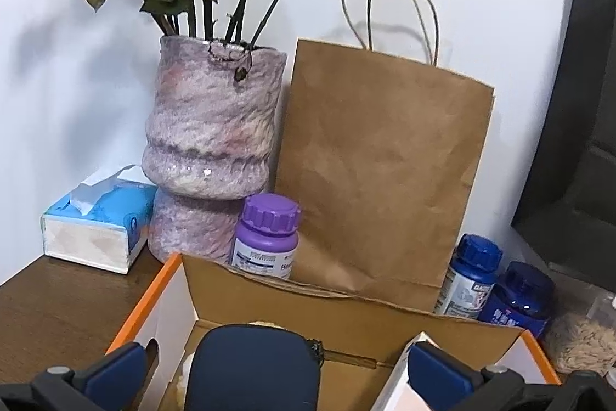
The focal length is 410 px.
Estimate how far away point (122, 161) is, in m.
0.52
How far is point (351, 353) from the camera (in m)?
0.36
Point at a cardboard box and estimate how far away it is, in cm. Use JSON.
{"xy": [197, 295], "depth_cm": 34.5}
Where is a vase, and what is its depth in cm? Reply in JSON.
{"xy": [212, 119], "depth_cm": 34.4}
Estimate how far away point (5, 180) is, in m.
0.59
